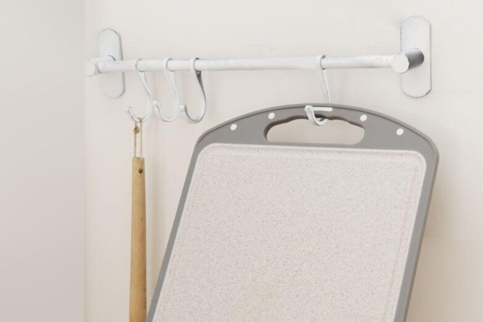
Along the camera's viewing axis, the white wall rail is 109.9 cm out.
